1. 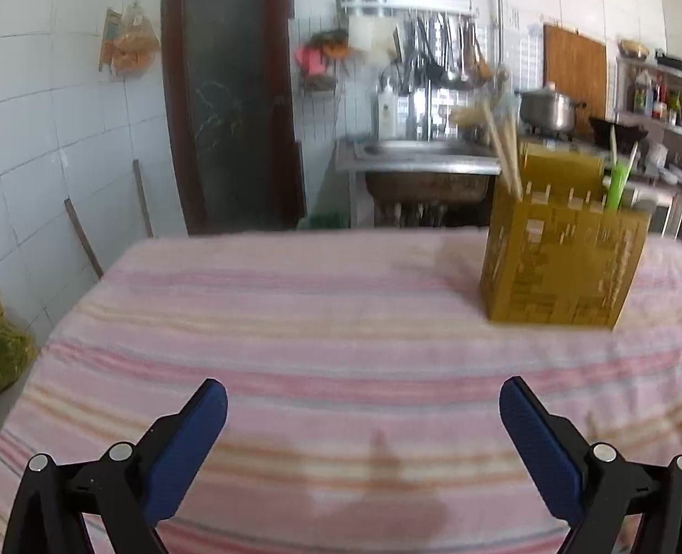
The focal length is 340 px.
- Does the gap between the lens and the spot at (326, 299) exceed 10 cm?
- Yes
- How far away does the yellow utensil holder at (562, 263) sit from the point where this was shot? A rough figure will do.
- I'd say 26 cm.
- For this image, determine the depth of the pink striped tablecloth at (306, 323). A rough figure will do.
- 31 cm.
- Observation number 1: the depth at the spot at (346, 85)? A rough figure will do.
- Its depth is about 133 cm.
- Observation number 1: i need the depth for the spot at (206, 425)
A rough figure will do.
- That's 9 cm.
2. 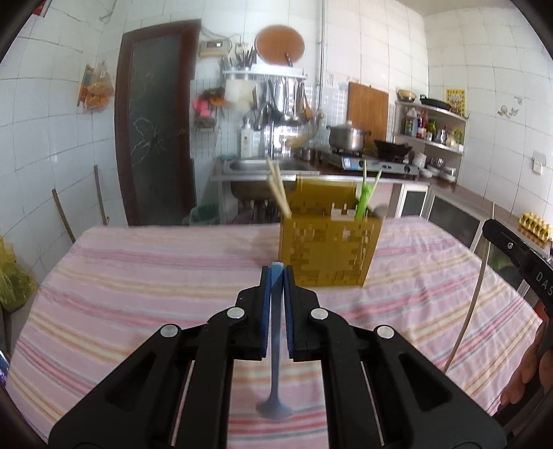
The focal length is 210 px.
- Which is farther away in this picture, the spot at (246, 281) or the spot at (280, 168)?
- The spot at (280, 168) is more distant.
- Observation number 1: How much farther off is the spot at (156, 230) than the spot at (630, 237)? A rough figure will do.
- Roughly 144 cm.
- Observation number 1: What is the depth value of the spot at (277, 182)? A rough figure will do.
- I'd estimate 158 cm.
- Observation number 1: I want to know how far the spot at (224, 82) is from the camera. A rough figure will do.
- Around 133 cm.
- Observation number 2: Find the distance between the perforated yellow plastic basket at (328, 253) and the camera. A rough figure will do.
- Its depth is about 31 cm.
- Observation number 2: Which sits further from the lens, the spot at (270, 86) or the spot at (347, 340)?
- The farther one is the spot at (270, 86).
